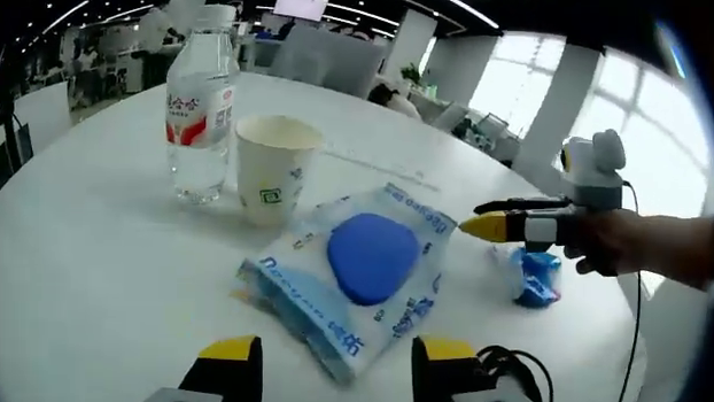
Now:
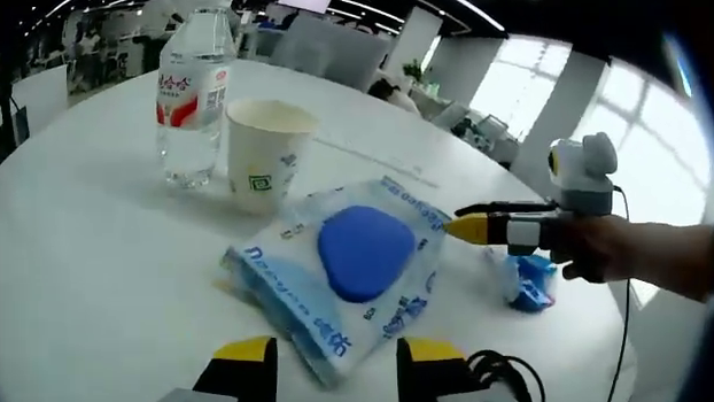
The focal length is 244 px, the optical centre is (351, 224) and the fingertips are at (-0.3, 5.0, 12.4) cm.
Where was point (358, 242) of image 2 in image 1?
[366, 249]
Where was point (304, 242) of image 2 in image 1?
[314, 251]
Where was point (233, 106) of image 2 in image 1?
[241, 124]
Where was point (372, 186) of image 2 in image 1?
[376, 194]
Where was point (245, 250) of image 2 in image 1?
[259, 261]
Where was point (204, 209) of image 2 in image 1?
[217, 224]
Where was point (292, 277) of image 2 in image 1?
[305, 284]
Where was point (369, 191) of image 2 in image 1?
[373, 198]
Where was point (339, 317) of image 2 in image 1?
[351, 320]
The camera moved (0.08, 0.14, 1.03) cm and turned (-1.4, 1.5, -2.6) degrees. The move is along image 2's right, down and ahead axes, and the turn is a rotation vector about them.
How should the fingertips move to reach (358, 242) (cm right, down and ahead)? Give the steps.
Match in image 1: (366, 249)
Lens distortion: small
Without the rotation = (366, 249) rotated by (1.4, -1.5, 2.6) degrees = (359, 243)
Disparity in x = 359 - 358 = 1 px, too small to triangulate
Depth: about 19.5 cm
Right of the camera = (x - centre x) * depth / focal length = (358 - 351) * 19.5 / 244 = 0.6 cm
Down from the camera = (y - centre y) * depth / focal length = (242 - 224) * 19.5 / 244 = 1.4 cm
Offset = (right, down, depth) - fingertips = (0.6, 1.4, 19.5) - (-0.3, 5.0, 12.4) = (0.9, -3.6, 7.1) cm
If I closed now, would that point be between the fingertips? no
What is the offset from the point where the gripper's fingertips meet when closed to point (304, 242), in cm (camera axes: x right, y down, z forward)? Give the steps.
Match in image 1: (314, 251)
Lens distortion: small
Without the rotation = (314, 251) rotated by (1.4, -1.5, 2.6) degrees = (306, 243)
Disparity in x = 306 - 304 = 2 px, too small to triangulate
Depth: about 18.5 cm
Right of the camera = (x - centre x) * depth / focal length = (304 - 351) * 18.5 / 244 = -3.6 cm
Down from the camera = (y - centre y) * depth / focal length = (242 - 224) * 18.5 / 244 = 1.4 cm
Offset = (right, down, depth) - fingertips = (-3.6, 1.4, 18.5) - (-0.3, 5.0, 12.4) = (-3.3, -3.6, 6.1) cm
If I closed now, would that point be between the fingertips? no
